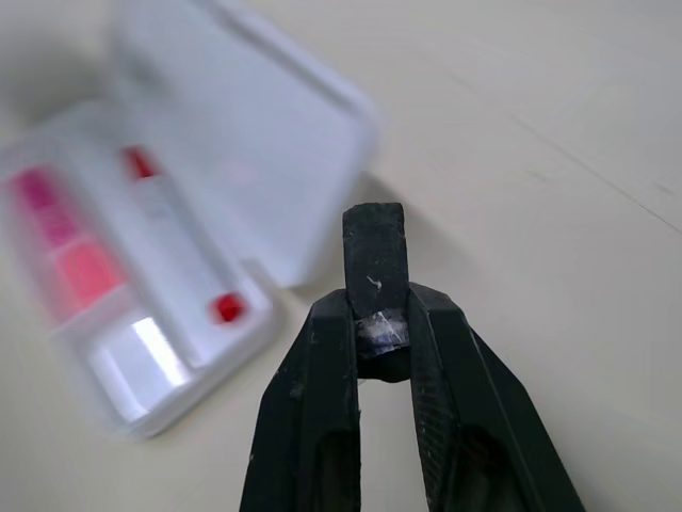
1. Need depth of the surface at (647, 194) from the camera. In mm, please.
225 millimetres.
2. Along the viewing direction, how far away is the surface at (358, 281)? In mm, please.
90 millimetres.
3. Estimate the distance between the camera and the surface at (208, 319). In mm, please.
205 millimetres.
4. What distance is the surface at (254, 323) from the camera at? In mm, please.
202 millimetres.
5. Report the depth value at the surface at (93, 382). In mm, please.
197 millimetres.
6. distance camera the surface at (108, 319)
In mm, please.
210 millimetres.
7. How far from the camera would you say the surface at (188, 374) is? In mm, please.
194 millimetres.
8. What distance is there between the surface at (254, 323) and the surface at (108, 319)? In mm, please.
77 millimetres.
